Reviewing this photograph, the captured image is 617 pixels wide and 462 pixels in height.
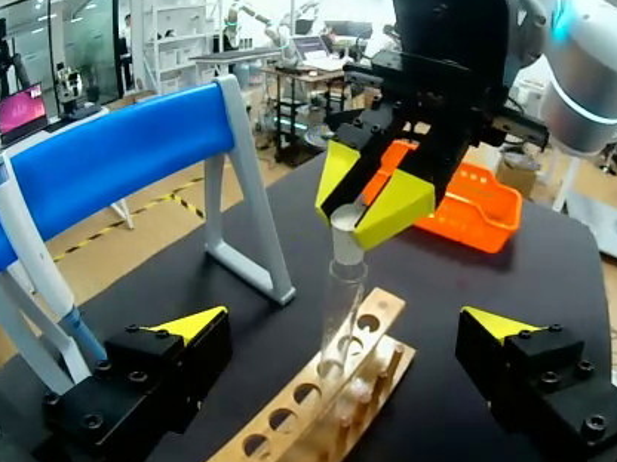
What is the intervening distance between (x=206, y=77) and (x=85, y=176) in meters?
4.849

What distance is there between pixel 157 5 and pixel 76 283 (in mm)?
3986

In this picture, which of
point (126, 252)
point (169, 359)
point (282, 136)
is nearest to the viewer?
point (169, 359)

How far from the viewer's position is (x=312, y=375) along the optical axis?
239 mm

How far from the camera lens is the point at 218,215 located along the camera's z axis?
43.0cm

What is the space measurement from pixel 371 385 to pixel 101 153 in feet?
1.071

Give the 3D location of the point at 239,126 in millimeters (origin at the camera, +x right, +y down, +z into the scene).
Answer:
(-71, -102, 298)

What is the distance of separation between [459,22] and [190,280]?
43.6 cm

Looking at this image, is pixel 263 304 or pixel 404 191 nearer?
pixel 404 191

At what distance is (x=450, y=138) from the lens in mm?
145

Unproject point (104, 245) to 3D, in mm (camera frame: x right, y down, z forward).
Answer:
(-1237, 118, 1622)

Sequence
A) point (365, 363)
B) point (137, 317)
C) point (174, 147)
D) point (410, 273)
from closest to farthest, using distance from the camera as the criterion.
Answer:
point (174, 147), point (365, 363), point (137, 317), point (410, 273)

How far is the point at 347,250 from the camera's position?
0.503 feet

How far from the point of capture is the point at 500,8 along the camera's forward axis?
3.88 inches

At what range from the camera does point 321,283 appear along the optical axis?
1.430ft

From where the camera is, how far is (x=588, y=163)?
2.703 metres

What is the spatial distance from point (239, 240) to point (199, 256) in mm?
72

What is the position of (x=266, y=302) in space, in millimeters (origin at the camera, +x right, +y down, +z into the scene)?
(-56, 95, 407)

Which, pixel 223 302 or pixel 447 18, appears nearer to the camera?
pixel 447 18

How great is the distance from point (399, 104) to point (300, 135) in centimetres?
269.7

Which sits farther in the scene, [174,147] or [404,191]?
[174,147]

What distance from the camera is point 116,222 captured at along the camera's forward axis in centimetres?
178.8

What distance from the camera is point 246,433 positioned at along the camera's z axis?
0.197 m
